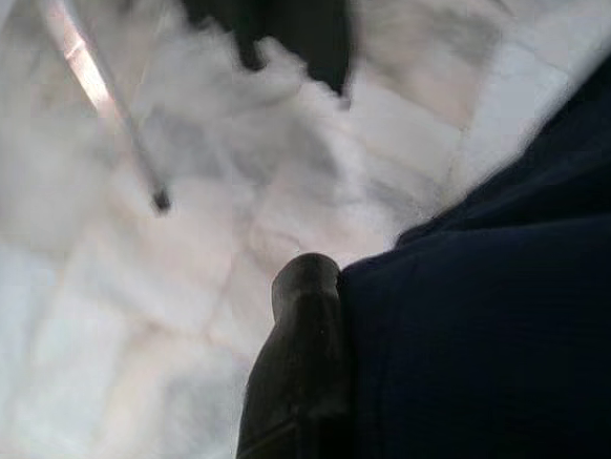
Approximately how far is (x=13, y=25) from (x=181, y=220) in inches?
23.53

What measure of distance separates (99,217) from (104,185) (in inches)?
2.49

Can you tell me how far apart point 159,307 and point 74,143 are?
0.38 metres

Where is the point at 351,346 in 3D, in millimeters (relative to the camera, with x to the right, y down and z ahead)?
(7, 18, 67)

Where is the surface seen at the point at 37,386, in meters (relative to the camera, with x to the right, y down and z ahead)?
(-0.436, 0.254, 0.679)

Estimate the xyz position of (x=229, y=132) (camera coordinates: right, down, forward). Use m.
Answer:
(-0.141, -0.179, 0.791)

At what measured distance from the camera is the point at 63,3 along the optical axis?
1.722 feet

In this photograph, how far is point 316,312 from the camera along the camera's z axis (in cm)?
6.9

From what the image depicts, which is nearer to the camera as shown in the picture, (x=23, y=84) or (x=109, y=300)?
(x=109, y=300)

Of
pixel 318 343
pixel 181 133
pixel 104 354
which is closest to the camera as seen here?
pixel 318 343

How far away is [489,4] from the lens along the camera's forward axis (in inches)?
34.21

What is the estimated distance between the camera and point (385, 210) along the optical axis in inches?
28.84

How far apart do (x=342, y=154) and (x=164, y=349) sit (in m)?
0.45

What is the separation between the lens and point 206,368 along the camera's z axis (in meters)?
0.67

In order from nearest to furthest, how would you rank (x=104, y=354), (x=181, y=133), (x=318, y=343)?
(x=318, y=343) → (x=104, y=354) → (x=181, y=133)

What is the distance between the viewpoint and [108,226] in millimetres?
749

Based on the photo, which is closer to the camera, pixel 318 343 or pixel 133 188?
pixel 318 343

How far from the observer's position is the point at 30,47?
0.88 metres

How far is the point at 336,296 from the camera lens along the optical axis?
74 mm

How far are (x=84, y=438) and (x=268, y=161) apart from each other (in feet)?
1.77

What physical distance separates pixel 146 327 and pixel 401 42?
718mm

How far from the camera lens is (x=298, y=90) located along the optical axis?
2.674 ft
